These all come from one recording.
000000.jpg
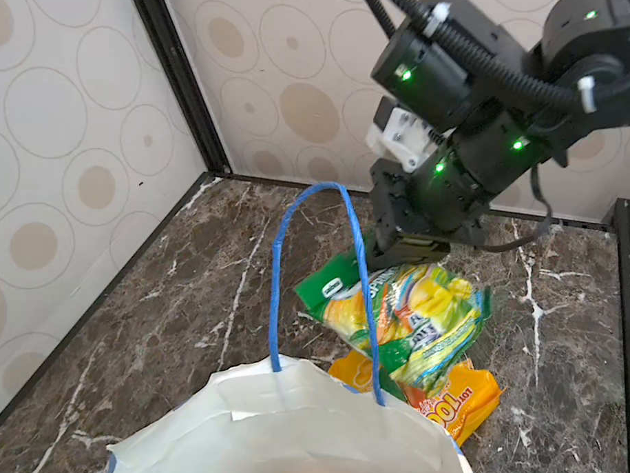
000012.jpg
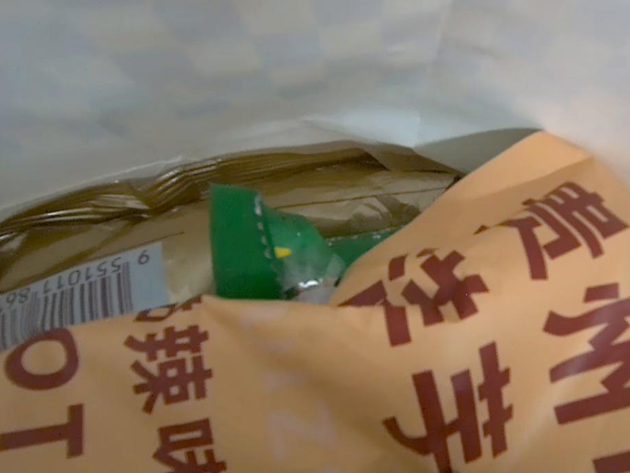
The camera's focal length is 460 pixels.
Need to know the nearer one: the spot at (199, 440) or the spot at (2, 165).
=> the spot at (199, 440)
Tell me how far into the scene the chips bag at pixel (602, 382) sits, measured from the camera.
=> 7.9 centimetres
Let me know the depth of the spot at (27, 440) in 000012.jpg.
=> 10.2 centimetres
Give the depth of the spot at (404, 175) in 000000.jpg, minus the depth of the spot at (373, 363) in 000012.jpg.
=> 28.4 centimetres
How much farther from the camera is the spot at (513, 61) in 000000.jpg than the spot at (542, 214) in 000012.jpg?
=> 17.8 centimetres
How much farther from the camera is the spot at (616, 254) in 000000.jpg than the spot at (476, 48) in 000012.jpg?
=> 49.0 centimetres
